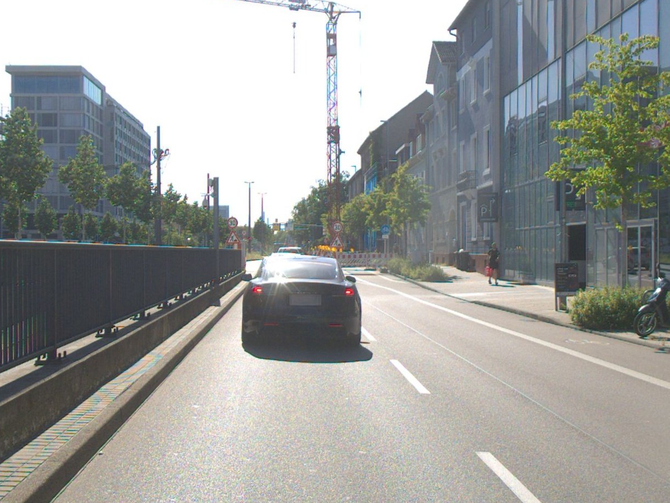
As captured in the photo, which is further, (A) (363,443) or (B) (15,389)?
(A) (363,443)

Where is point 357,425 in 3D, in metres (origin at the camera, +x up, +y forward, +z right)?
(-1.46, 7.80, 0.20)

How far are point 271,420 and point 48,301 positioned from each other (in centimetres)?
224

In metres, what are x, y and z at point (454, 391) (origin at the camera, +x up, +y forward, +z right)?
(-1.50, 10.01, 1.34)

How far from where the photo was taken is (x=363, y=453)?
6693mm

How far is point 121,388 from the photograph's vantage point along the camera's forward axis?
27.9 feet

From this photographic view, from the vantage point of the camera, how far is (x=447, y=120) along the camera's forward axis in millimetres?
61612

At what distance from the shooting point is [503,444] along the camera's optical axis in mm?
7113

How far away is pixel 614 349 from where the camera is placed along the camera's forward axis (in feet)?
49.8

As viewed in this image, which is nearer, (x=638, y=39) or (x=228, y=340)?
(x=228, y=340)

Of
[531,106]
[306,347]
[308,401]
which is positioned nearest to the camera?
[308,401]

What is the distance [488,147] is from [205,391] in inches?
1651

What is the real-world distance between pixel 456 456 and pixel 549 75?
112ft

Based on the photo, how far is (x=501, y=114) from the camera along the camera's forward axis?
4736 cm

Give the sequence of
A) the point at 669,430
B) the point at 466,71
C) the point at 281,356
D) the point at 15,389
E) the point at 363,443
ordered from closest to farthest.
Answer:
1. the point at 15,389
2. the point at 363,443
3. the point at 669,430
4. the point at 281,356
5. the point at 466,71

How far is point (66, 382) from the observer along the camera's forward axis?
718cm

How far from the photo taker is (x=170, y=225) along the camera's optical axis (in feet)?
227

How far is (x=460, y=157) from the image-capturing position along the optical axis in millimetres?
56834

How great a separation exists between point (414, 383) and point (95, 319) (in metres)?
3.78

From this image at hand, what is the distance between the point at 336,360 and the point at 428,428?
4.87m

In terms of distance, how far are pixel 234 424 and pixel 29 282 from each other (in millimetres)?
2182

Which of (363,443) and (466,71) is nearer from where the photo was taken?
(363,443)

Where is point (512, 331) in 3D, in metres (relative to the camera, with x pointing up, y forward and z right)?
(-1.58, 18.58, 3.70)
